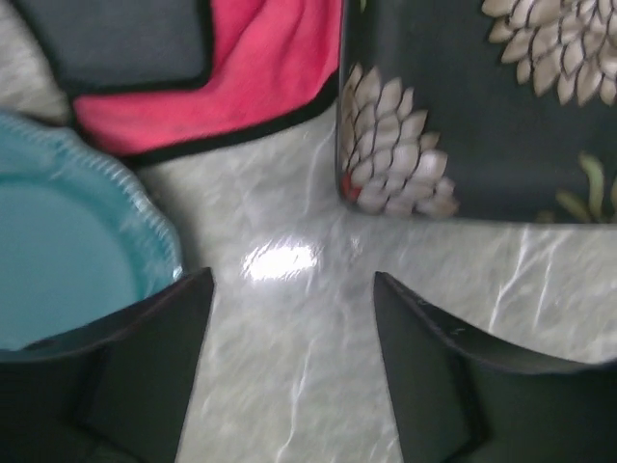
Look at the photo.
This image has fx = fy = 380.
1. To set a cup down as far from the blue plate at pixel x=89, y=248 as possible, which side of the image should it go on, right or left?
right
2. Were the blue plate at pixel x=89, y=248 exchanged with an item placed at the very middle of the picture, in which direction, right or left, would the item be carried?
left
